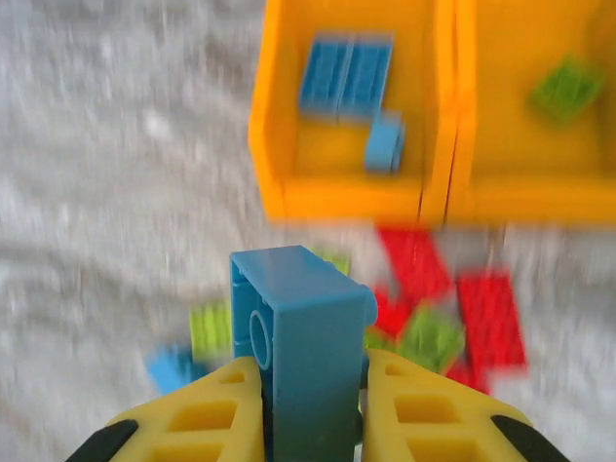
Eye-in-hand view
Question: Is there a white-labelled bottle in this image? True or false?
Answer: false

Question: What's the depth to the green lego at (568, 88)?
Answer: 10.1 inches

